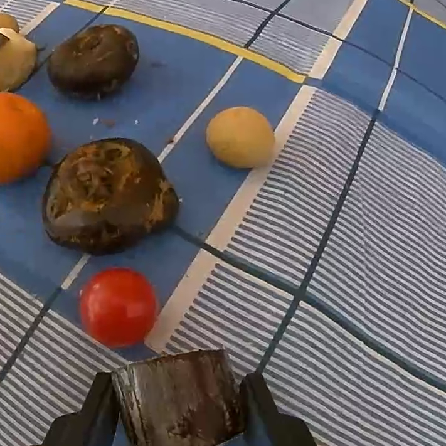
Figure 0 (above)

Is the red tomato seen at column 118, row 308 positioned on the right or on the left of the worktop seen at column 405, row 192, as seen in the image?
left
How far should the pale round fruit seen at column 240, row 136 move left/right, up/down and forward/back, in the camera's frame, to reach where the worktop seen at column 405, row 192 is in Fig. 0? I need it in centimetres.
right 8.0 cm, then down 1.6 cm, then forward 0.9 cm
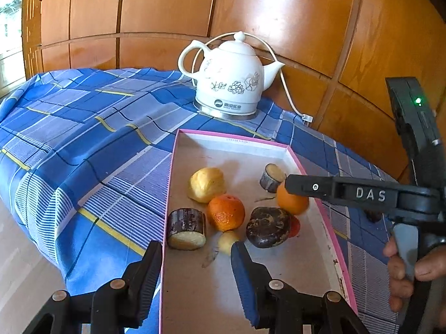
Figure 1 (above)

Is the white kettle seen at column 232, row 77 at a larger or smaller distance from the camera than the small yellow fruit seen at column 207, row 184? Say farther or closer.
farther
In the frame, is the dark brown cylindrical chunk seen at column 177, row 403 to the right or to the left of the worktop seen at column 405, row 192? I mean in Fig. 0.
left
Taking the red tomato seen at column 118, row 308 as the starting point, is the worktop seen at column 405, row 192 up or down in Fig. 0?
up
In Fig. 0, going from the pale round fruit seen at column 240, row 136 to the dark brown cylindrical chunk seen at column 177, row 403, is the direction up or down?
down
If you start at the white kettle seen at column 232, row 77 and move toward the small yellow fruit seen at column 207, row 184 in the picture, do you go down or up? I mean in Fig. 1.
down
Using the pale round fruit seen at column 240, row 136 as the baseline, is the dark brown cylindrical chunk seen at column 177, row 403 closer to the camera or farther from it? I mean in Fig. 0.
closer
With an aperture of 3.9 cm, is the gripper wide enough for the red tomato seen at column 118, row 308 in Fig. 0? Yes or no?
yes
